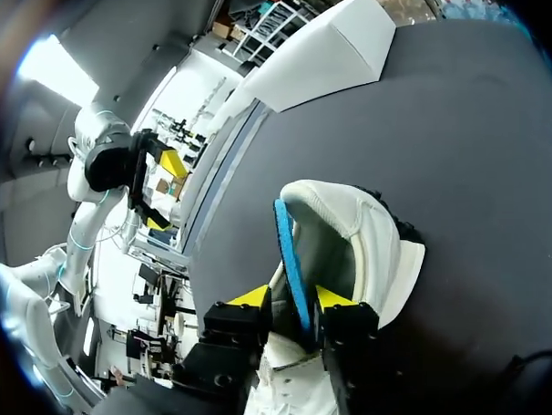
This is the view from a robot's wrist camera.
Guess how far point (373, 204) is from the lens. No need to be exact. Close to 10 cm.
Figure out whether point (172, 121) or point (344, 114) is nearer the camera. Point (344, 114), by the look of it.
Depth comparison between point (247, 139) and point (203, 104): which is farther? That's point (203, 104).
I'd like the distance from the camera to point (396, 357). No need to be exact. The depth is 10 cm.
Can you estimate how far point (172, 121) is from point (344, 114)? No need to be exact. ~135 cm
